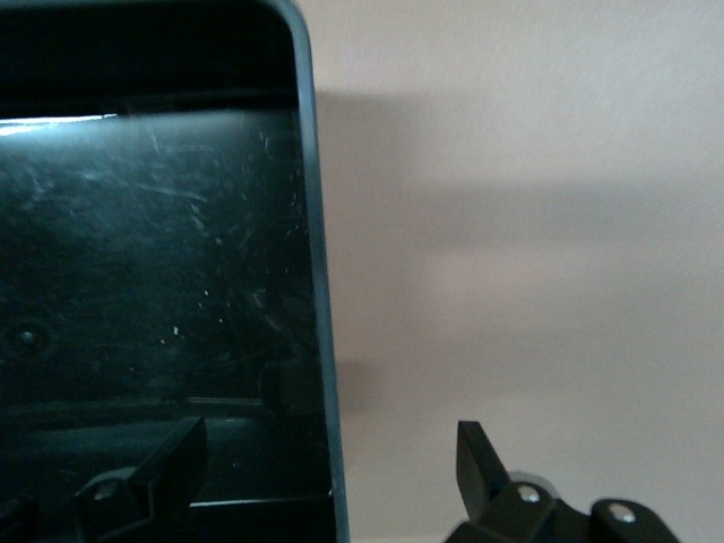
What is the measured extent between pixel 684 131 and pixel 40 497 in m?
0.390

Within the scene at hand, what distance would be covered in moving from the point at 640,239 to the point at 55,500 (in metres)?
0.349

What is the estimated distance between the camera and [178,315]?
0.728 ft

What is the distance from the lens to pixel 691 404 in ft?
0.807

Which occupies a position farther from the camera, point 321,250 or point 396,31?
point 396,31

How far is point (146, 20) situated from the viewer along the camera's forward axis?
0.361 feet

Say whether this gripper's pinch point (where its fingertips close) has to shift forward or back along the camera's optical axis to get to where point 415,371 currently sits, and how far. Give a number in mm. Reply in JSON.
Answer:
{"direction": "forward", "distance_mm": 71}

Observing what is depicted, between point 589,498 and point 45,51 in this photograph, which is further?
point 589,498

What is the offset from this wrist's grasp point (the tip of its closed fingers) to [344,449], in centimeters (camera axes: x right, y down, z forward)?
(-0.1, 4.0, 8.3)

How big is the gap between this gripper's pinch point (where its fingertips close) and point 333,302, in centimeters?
7.4

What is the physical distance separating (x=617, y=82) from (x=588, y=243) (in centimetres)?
7.6

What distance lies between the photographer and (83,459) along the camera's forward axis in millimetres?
242

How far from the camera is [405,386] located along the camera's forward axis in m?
0.237

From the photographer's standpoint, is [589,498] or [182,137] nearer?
[182,137]

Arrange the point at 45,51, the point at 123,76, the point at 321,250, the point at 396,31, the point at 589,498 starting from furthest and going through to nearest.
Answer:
the point at 589,498 → the point at 396,31 → the point at 123,76 → the point at 45,51 → the point at 321,250

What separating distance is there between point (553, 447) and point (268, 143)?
22.7 cm

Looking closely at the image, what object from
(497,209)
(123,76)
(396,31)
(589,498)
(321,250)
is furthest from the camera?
(589,498)

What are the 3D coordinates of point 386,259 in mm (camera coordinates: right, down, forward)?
(11, -7, 217)

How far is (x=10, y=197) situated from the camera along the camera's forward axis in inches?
8.01

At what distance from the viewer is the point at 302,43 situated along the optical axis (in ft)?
0.318

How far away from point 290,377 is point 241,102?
13.8 cm

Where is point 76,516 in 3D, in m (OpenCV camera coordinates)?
(-0.066, 0.056, 0.099)

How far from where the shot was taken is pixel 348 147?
0.202m

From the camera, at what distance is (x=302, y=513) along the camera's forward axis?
0.824 ft

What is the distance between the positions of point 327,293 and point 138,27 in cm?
8.7

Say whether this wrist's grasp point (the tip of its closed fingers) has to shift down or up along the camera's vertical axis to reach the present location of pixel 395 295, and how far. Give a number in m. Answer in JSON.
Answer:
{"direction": "up", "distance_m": 0.048}

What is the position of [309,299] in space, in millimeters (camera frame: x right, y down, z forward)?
(-28, 13, 221)
